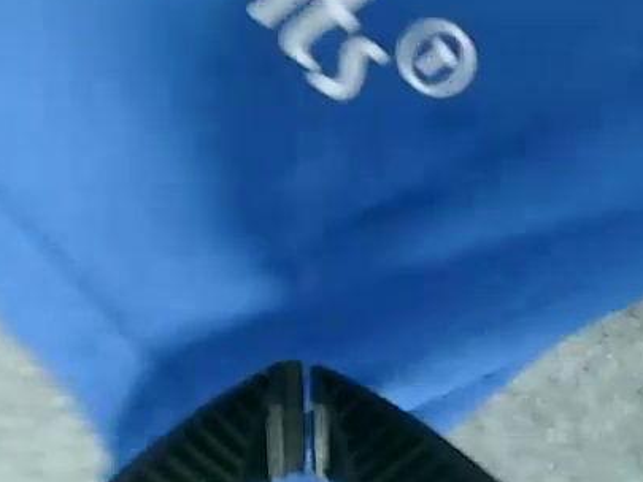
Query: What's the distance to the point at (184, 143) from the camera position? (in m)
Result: 0.14 m
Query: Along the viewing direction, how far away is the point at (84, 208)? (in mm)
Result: 147 mm
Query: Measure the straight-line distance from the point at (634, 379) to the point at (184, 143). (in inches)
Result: 4 in
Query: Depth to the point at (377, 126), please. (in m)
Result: 0.14 m
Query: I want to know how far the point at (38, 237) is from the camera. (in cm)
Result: 15 cm
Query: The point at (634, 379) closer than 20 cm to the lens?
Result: yes
